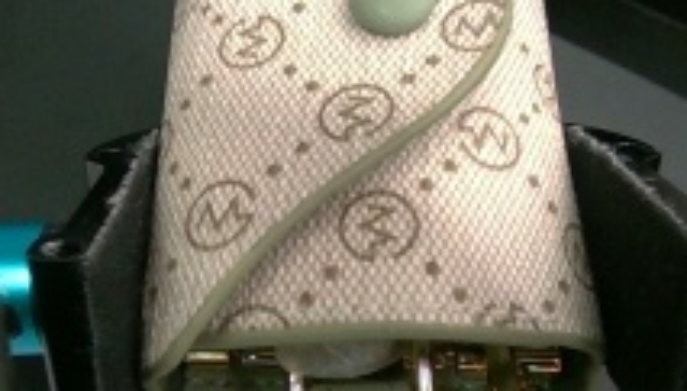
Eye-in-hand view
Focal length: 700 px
Please tell me the depth of point (x=514, y=315) as seen from the camera. No need to be exact.
Approximately 8 cm.
Find the distance between point (x=237, y=221) and the camera. No need to be exact.
Approximately 8 cm.
If you measured straight from point (x=514, y=315) to point (x=540, y=11) with a ruler, what would you get? No need to be exact.
Approximately 4 cm.
how far point (x=85, y=344) from point (x=591, y=121)
No need to be exact.
Approximately 12 cm.
Is point (x=49, y=266) nearer to the camera than point (x=62, y=198), or the other way round?
Point (x=49, y=266).
What's the z-distance of point (x=591, y=121) from the camera? No need to be exact.
Approximately 16 cm.
